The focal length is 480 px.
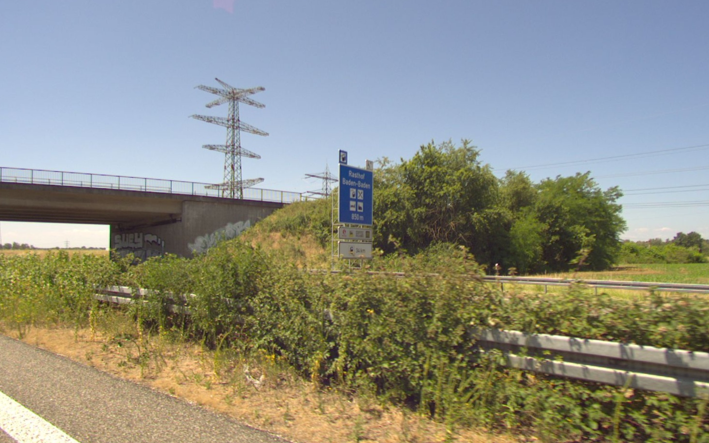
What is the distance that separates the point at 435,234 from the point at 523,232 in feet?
29.5

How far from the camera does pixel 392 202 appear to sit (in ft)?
138

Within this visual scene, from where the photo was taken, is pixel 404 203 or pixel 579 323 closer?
pixel 579 323

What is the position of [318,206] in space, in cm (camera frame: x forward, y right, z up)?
(4985, -369, 153)

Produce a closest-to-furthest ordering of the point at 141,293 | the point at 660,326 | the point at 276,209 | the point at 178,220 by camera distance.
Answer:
the point at 660,326
the point at 141,293
the point at 178,220
the point at 276,209

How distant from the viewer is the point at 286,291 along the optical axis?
5.91 metres

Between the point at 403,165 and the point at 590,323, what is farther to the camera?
the point at 403,165

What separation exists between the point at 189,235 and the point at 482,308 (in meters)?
44.7

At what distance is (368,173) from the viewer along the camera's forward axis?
3322 cm

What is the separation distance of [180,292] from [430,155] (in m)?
41.5

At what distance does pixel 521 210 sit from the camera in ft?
165

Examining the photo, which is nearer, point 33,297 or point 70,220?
point 33,297

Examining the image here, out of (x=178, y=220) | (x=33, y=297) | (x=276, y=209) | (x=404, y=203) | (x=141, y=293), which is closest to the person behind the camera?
(x=141, y=293)

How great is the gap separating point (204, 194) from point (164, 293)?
41233mm

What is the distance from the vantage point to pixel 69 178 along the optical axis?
41.0 m

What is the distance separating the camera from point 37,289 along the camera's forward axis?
9.78 meters

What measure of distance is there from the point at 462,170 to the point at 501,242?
8808 millimetres

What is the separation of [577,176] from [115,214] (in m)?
59.4

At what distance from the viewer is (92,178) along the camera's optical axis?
1646 inches

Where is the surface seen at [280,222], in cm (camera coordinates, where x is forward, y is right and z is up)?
(4701, -728, -8)

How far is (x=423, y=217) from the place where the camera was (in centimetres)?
4723

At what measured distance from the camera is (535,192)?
6250cm

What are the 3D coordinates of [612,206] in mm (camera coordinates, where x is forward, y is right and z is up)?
(66492, 34466, 1931)
